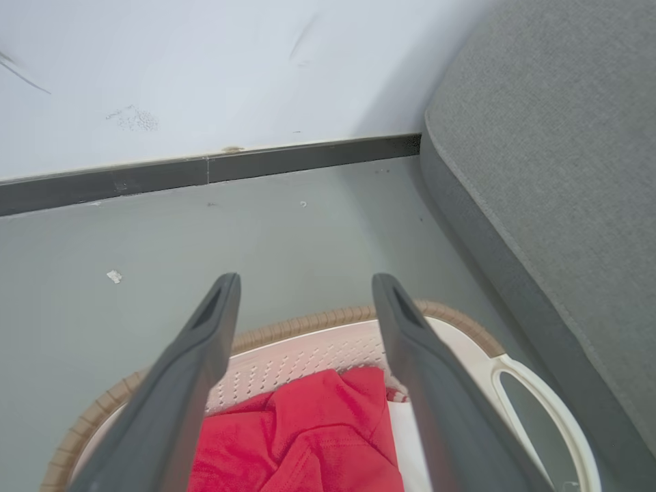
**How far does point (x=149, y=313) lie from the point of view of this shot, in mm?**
About 332 millimeters from the camera.

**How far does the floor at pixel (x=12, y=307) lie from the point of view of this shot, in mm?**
About 301 millimeters from the camera.

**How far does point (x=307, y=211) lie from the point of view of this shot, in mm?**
About 448 millimeters from the camera.

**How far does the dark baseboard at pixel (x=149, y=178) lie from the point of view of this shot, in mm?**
About 386 millimeters from the camera.

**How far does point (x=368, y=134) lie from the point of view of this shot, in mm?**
About 487 millimeters from the camera.

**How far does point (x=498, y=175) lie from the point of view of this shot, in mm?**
About 340 millimeters from the camera.

